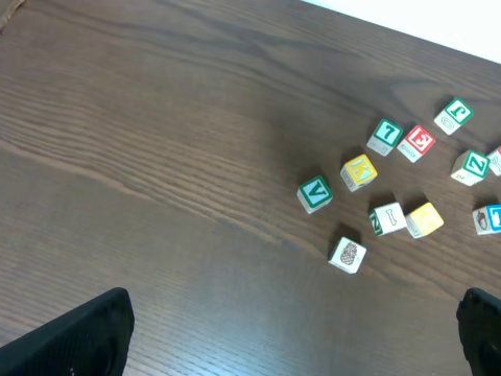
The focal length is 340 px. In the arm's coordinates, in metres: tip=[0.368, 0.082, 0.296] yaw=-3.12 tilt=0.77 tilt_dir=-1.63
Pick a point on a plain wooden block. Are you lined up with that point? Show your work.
Plain wooden block: at (349, 252)
Spot straight below the gripper: (270, 299)
Error right in the image ≈ 0.084 m
Error up in the image ≈ 0.050 m
Image right, in the arm's axes = (cos(yaw), sin(yaw)) = (cos(-3.12), sin(-3.12)) = (-1.000, -0.022)
Image up, in the arm's axes = (-sin(yaw), cos(yaw)) = (0.022, -1.000)
Move = error right × image right + error up × image up = 0.084 × (-1.000, -0.022) + 0.050 × (0.022, -1.000) = (-0.083, -0.052) m
Goal = tip + move = (0.368, 0.082) + (-0.083, -0.052) = (0.285, 0.030) m
Distance to move = √((-0.083)² + (-0.052)²) = 0.098 m
Lined up (within 0.02 m)? 0.098 ≥ 0.02, so no
